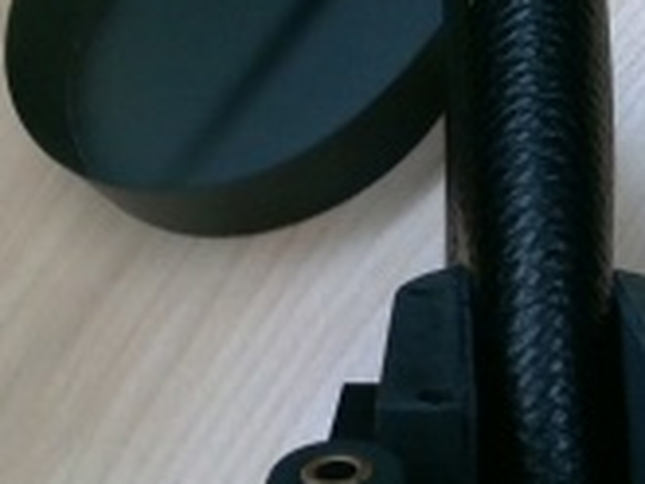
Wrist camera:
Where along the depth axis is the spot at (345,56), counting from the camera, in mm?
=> 277 mm
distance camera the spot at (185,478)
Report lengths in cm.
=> 23.8 cm
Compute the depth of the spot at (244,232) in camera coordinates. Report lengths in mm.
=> 262 mm
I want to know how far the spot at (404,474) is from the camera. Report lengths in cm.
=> 7.6 cm
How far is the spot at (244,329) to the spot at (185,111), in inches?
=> 3.3 in
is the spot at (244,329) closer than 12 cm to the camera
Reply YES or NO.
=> NO
